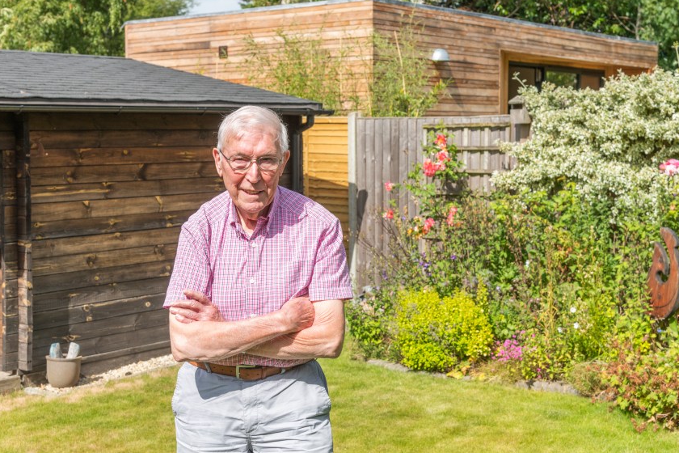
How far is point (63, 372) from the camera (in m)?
7.418
